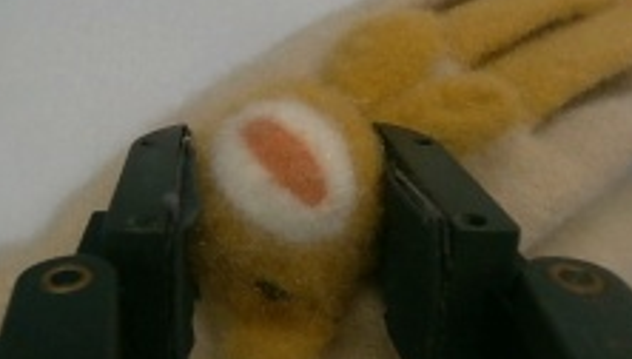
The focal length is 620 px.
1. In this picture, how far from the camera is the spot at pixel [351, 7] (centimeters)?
around 17.7 centimeters
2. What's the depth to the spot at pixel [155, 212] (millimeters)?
around 77 millimeters
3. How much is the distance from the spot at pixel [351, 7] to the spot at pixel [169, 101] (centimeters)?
around 5.8 centimeters
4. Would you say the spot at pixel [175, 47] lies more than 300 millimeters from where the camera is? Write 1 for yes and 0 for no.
0
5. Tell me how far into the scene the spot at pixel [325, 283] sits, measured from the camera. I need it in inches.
around 3.6 inches
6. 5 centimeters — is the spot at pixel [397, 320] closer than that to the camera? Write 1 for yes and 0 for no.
0
